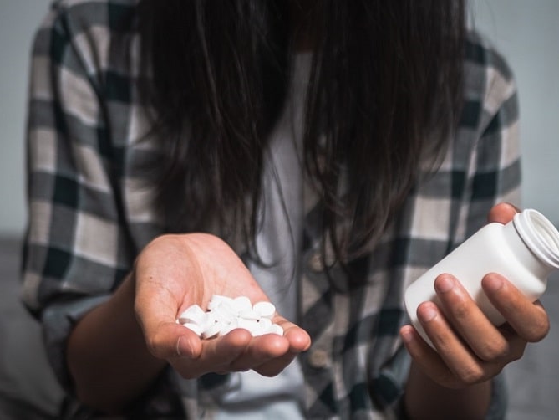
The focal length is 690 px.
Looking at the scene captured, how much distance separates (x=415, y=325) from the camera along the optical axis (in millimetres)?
534

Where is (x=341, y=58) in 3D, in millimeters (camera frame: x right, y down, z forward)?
(62, -150, 690)

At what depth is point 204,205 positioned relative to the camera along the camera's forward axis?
0.74 meters

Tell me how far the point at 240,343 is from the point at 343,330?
0.39 m

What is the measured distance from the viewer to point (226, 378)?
735mm

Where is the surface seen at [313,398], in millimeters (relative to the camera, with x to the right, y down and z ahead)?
(37, 203, 748)

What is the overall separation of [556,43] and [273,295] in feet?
3.53

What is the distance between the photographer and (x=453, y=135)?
79 cm

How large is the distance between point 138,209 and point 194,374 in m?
0.35

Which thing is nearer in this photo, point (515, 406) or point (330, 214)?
point (330, 214)

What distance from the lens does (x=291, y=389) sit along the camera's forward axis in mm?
749

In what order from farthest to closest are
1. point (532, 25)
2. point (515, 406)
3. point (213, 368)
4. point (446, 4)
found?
point (532, 25), point (515, 406), point (446, 4), point (213, 368)

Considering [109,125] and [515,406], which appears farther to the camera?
[515,406]

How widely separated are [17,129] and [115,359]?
45.0 inches

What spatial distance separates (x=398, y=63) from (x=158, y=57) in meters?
0.26

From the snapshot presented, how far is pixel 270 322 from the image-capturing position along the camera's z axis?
518mm

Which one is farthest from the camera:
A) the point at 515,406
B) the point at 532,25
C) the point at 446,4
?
the point at 532,25

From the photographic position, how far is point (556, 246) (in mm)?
492

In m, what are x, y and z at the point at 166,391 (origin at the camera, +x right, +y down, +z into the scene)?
(-0.12, 0.20, 0.75)

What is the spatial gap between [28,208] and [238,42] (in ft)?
1.05

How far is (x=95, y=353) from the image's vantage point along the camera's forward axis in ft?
2.29

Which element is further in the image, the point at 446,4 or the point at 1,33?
the point at 1,33

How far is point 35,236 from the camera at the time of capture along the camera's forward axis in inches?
30.4
